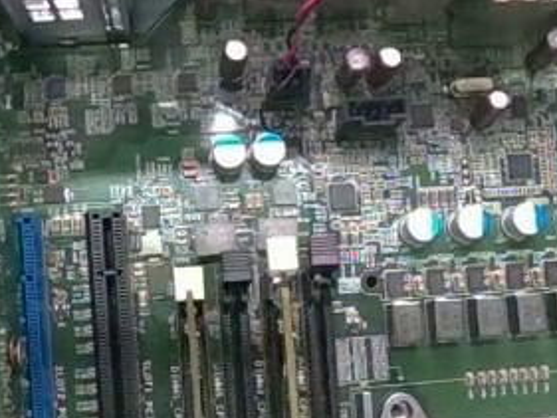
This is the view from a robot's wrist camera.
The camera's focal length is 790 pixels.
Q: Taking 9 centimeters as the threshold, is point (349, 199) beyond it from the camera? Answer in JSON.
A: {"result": true}
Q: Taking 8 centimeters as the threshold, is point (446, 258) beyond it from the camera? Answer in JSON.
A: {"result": true}
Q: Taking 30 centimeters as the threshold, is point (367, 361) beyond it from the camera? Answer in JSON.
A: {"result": false}
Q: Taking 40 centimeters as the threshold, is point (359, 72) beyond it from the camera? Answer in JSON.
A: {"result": false}
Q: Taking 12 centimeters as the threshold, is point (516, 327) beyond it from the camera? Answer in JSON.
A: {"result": true}
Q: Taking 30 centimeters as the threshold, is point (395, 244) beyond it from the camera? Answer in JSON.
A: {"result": false}
